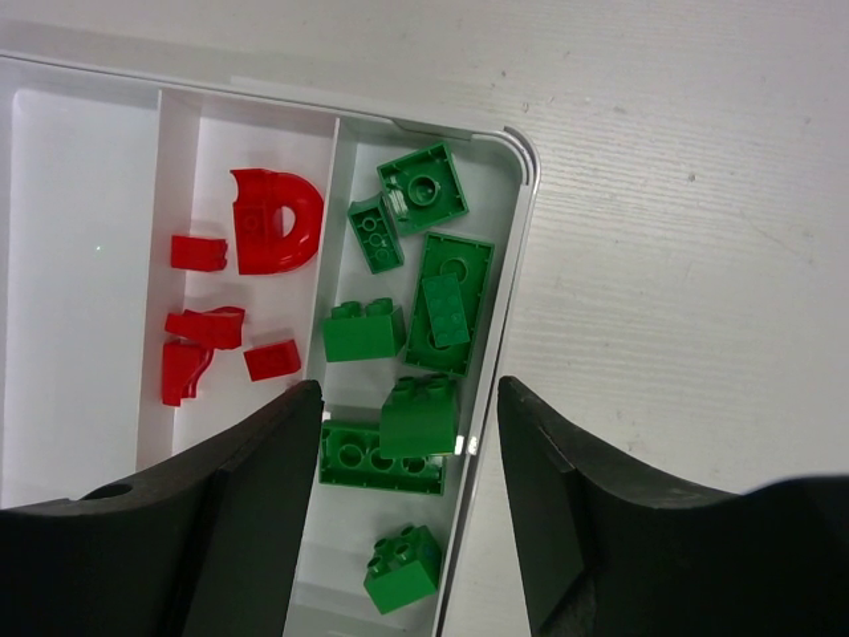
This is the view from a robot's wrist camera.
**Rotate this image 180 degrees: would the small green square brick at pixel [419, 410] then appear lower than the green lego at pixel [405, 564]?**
yes

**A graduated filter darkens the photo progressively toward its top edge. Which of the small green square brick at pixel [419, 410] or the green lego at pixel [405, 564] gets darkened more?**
the small green square brick

